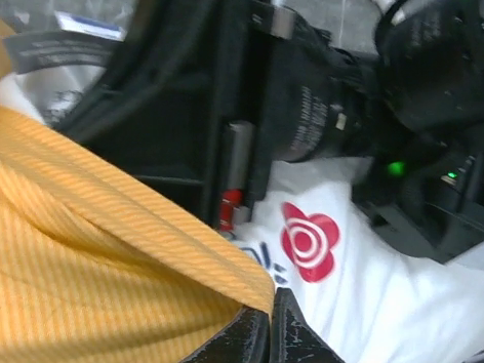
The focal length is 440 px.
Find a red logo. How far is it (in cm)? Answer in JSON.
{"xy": [311, 232], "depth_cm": 24.8}
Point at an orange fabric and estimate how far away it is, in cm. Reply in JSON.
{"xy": [39, 268], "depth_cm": 13.7}
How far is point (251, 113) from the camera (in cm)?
17.9
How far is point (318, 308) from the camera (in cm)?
24.0
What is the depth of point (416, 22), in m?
0.19
